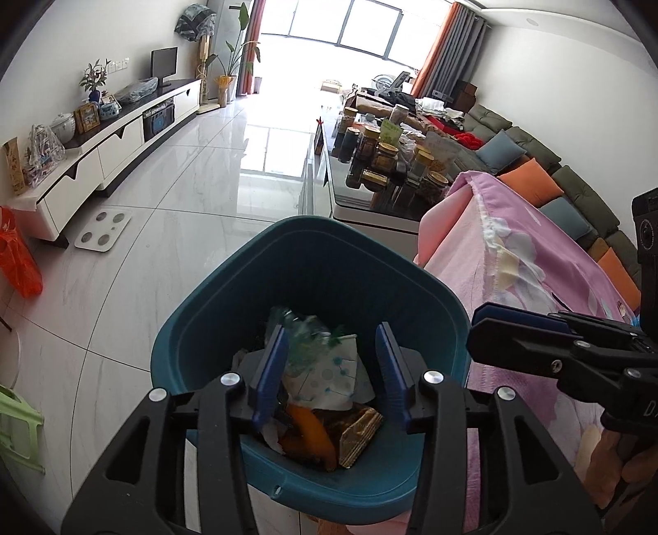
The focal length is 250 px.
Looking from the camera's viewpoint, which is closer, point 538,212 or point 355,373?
point 355,373

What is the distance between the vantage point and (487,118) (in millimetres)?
2015

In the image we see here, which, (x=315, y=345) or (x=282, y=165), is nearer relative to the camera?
(x=315, y=345)

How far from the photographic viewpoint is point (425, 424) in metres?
0.060

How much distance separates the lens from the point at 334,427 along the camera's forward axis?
0.196 meters

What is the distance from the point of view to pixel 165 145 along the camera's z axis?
4.928 feet

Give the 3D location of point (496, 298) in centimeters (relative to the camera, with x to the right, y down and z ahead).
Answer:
(10.7, 2.2, 13.9)

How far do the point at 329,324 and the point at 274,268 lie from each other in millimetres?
83

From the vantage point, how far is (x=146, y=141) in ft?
4.150

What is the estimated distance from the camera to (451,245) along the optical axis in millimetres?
337

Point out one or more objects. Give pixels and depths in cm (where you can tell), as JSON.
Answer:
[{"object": "teal trash bin", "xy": [313, 267], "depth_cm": 22.2}, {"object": "white TV cabinet", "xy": [111, 140]}, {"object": "orange bag", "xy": [19, 263]}, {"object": "green plastic wrapper", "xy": [304, 333], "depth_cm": 22.7}, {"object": "floor scale", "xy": [103, 230]}, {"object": "orange peel", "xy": [309, 428], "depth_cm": 18.2}]

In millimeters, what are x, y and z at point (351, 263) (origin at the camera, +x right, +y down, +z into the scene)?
(17, -1, 217)

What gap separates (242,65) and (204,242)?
277.8 centimetres

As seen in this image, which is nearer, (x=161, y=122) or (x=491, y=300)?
(x=491, y=300)

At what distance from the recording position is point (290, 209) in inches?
52.06

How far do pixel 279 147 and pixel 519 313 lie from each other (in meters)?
2.046

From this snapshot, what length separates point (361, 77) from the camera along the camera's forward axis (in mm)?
3647

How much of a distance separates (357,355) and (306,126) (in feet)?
8.427
